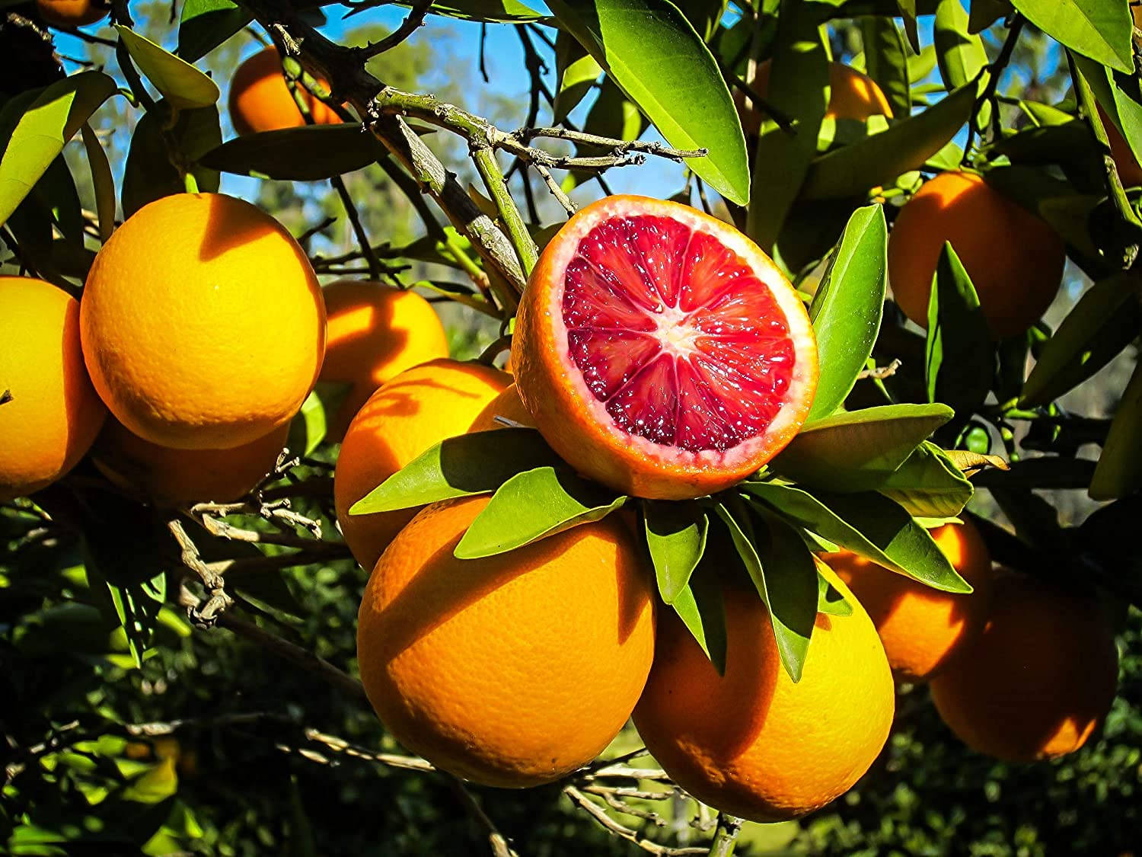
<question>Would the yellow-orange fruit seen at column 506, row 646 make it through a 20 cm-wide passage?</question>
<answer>Yes</answer>
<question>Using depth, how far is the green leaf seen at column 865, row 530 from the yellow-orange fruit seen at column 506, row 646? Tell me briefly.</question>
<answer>approx 9 cm</answer>
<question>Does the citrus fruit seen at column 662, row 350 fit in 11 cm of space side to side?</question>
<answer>Yes</answer>
